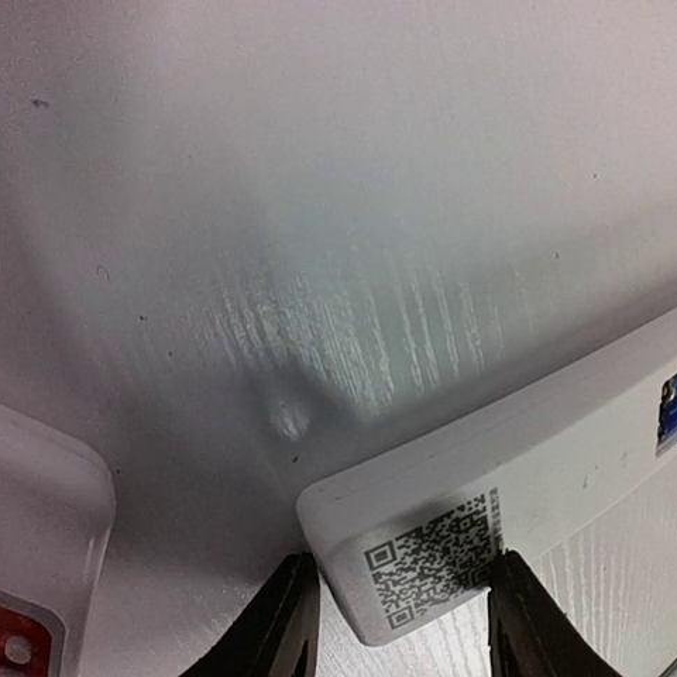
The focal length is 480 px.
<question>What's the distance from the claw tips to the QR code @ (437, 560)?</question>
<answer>Approx. 1.6 centimeters</answer>
